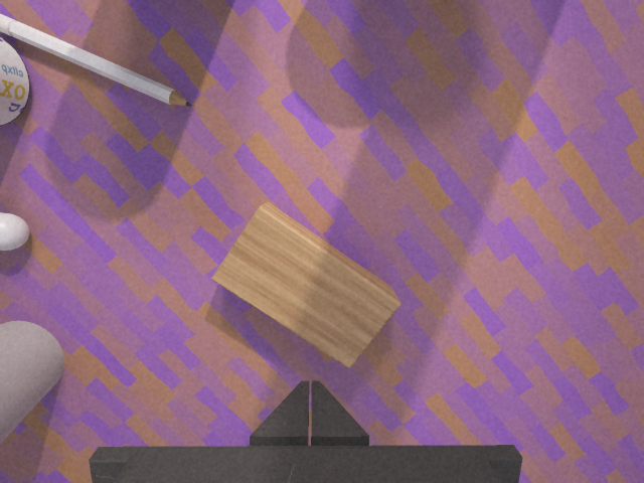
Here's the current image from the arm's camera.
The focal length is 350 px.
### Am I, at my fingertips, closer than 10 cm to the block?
yes

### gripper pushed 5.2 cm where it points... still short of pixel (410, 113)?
yes

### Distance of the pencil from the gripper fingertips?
That's about 21.7 cm.

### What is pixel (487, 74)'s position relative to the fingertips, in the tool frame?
Pixel (487, 74) is 10.8 cm right, 15.3 cm up and 8.3 cm forward.

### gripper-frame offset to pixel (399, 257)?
Move 6.0 cm right, 3.9 cm up and 8.1 cm forward.

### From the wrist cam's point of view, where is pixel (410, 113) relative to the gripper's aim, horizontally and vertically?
6.2 cm right and 13.1 cm up, then it's aligned.

